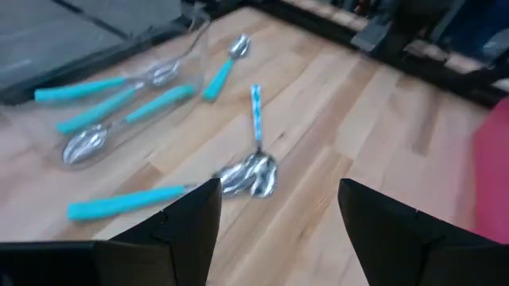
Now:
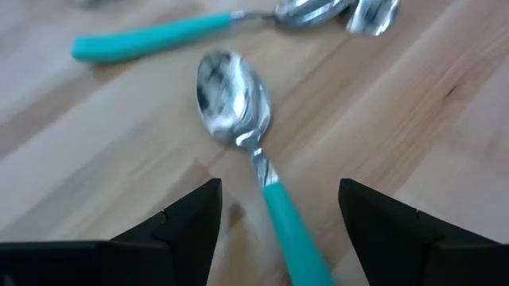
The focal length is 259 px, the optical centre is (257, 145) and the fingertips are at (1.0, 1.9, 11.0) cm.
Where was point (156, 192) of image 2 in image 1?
out of view
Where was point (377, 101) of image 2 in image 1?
[266, 243]
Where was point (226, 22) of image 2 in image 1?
[173, 195]
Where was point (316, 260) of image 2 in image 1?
out of view
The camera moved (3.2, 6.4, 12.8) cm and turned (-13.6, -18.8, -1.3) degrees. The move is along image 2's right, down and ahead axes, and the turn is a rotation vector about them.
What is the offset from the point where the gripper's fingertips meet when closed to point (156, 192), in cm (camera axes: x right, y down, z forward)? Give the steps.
In image 1: out of view, so can't triangulate
Depth by eye ≈ 13.6 cm
Right of the camera = (x − centre x) × depth / focal length = (156 − 257) × 13.6 / 259 = -5.3 cm
Down from the camera = (y − centre y) × depth / focal length = (192 − 145) × 13.6 / 259 = 2.5 cm
Offset = (right, down, depth) − fingertips = (-5.3, 2.5, 13.6) − (1.0, 1.9, 11.0) = (-6.3, 0.6, 2.6) cm
Between the fingers? no
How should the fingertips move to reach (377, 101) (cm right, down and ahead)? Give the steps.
In image 1: (266, 243)
Lens distortion: small
Corrected for the turn = (266, 243) rotated by (13.6, 18.8, 1.3) degrees = (351, 182)
Disparity in y = 182 − 101 = 81 px
Pixels from centre = 182 − 145 = 37 px
Depth = (focal length × move down − pixels from centre × move ahead) / disparity = (259 × 6.4 − 37 × 12.8) / 81 = (1657.6 − 473.6) / 81 = 1184 / 81 = 14.6 cm
Right of the camera = (x − centre x) × depth / focal length = (377 − 257) × 14.6 / 259 = 6.8 cm
Down from the camera = (y − centre y) × depth / focal length = (101 − 145) × 14.6 / 259 = -2.5 cm
Offset = (right, down, depth) − fingertips = (6.8, -2.5, 14.6) − (1.0, 1.9, 11.0) = (5.8, -4.4, 3.6) cm
Between the fingers? no
